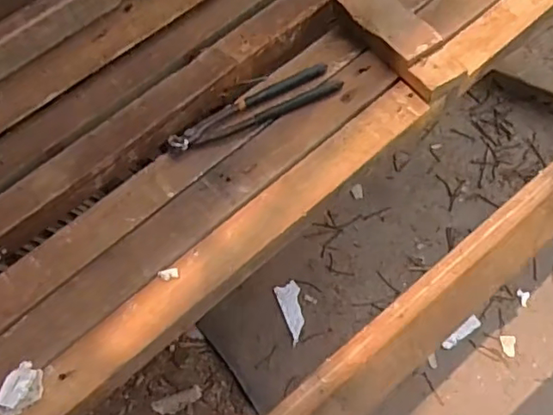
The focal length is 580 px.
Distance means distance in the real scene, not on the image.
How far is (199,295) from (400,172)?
41.07 inches

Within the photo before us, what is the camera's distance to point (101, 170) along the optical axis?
71.8 cm

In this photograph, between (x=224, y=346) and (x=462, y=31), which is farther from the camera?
(x=224, y=346)

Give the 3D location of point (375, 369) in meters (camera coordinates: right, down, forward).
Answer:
(0.095, 0.155, 0.555)

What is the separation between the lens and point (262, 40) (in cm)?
78.2

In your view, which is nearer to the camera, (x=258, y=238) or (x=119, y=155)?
(x=258, y=238)

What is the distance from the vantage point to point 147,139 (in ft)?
2.41

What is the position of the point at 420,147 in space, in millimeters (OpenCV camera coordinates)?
(395, -164, 1581)

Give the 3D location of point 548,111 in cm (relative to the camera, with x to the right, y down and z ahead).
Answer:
(75.8, -26.7, 159.7)

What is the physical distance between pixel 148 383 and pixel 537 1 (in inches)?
44.43

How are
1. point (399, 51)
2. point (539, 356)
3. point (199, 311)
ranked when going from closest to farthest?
point (199, 311) → point (399, 51) → point (539, 356)

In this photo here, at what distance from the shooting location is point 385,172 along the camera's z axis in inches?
61.38

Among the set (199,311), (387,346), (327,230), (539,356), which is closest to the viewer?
(387,346)

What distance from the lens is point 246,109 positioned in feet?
2.37

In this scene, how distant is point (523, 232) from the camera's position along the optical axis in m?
0.61

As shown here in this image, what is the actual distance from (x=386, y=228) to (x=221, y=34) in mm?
829

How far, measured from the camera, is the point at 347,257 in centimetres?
146.2

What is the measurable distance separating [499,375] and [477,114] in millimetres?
750

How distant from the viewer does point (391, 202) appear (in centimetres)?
152.5

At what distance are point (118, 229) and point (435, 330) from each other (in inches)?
14.37

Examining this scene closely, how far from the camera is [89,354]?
0.59 m

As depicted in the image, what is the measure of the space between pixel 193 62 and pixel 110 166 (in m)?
0.18

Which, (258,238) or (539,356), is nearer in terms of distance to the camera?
(258,238)
